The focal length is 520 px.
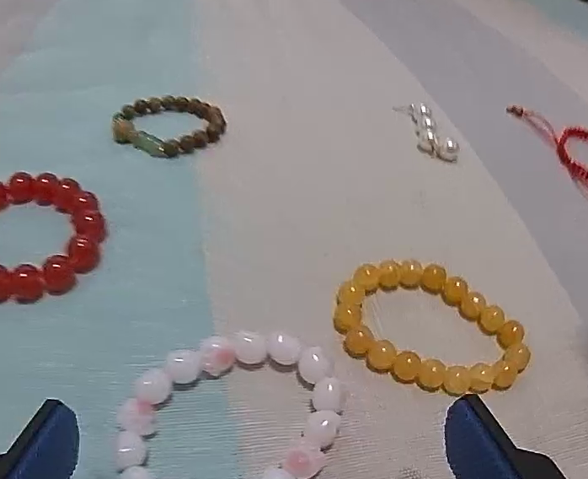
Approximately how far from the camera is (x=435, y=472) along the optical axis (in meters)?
0.148

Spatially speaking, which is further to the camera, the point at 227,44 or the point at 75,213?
the point at 227,44

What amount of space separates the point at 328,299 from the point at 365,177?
7.9 cm

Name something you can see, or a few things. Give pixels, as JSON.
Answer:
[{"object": "red bead bracelet", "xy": [27, 234]}, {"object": "brown bead bracelet", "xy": [168, 125]}, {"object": "yellow bead bracelet", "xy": [430, 325]}, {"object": "pink-and-white bead bracelet", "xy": [227, 446]}]

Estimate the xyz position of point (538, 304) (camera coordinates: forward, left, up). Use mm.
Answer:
(199, -103, -26)

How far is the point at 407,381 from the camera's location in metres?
0.172

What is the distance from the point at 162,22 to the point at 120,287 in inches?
11.92

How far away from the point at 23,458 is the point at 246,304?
4.48 inches

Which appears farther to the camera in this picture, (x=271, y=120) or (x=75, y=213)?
(x=271, y=120)

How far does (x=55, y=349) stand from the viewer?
0.168 metres

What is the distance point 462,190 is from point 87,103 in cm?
22.0

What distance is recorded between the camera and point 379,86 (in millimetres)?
323

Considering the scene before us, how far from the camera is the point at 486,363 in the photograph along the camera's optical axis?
17.9 cm

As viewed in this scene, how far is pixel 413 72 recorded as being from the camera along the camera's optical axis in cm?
34.7

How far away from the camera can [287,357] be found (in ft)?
0.570

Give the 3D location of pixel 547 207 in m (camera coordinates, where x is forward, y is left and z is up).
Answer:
(0.246, -0.132, 0.018)

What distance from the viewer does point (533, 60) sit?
40.6 centimetres

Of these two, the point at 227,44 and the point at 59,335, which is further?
the point at 227,44
